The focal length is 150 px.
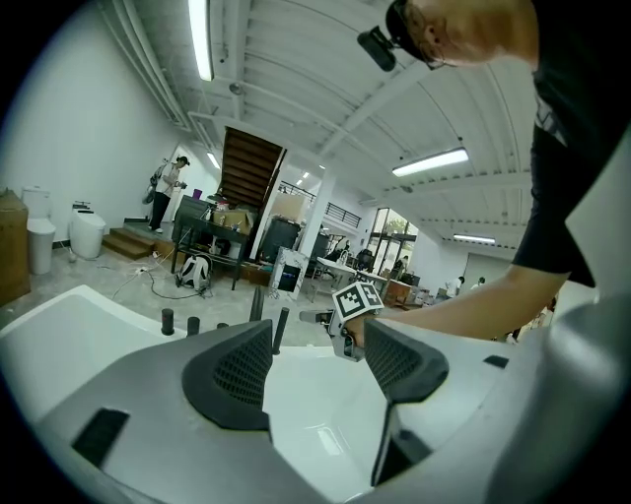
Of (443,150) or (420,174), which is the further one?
(420,174)

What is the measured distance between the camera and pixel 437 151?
1606 millimetres

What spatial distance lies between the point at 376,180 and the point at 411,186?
2.742ft

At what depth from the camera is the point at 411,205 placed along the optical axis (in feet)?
12.053

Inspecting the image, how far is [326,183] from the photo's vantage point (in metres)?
2.851

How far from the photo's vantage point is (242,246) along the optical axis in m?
1.983

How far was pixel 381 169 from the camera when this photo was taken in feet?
8.998

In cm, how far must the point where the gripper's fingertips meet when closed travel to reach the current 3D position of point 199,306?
187.8

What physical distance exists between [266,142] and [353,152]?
1809mm

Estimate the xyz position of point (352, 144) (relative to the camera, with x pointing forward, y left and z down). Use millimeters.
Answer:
(2291, -604, -1886)

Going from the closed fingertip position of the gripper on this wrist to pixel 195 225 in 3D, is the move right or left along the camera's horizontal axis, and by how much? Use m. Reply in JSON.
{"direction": "left", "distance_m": 1.682}

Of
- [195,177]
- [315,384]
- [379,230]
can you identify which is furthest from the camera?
[379,230]

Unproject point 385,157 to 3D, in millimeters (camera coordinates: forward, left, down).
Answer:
(2298, -1216, -1681)

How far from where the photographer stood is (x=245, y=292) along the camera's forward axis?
2.096 meters

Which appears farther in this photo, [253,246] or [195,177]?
[195,177]

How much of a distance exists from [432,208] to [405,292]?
254.3 cm

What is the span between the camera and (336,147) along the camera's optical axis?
99.49 inches

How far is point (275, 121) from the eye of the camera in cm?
214.3

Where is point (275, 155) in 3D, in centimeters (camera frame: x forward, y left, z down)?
(296.4, 96.5, -214.9)

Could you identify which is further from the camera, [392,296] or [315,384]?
[392,296]

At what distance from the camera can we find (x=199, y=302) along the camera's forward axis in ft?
4.540

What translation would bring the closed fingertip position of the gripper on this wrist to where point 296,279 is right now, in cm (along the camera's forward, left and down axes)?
(228.4, 36.9, 42.5)

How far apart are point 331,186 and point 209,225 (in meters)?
2.313

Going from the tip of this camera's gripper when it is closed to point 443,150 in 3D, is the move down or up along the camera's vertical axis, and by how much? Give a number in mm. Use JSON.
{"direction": "up", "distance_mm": 1501}

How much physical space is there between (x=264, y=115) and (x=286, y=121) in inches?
16.71

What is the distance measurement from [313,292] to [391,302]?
8.357 ft

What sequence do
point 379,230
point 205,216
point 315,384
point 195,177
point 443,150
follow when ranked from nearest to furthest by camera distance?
point 315,384 → point 443,150 → point 205,216 → point 195,177 → point 379,230
